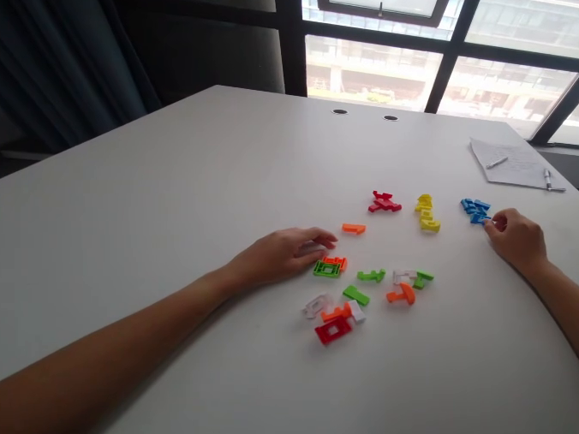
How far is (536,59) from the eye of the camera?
0.994 meters

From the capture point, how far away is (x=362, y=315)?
13.54 inches

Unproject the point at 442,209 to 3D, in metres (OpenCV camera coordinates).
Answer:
(0.321, -0.019, 0.510)

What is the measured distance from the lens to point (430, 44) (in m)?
1.100

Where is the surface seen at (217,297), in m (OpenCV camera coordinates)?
(-0.077, 0.125, 0.374)

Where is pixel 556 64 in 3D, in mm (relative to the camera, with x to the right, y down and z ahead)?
(1393, -1105, 997)

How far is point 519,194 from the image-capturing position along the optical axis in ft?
1.730

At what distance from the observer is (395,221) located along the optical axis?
492mm

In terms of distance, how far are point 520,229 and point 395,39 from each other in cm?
145.7

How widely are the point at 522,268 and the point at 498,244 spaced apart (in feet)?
0.218

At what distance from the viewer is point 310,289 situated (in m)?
0.387

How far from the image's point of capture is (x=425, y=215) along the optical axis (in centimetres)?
47.9

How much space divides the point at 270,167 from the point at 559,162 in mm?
2019

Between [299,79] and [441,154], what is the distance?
1.242 m

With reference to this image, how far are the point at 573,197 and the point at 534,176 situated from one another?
0.123 m

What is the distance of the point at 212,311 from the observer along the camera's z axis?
372 mm

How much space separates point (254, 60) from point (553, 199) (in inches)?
71.23

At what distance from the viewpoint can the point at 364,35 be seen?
117.4 cm
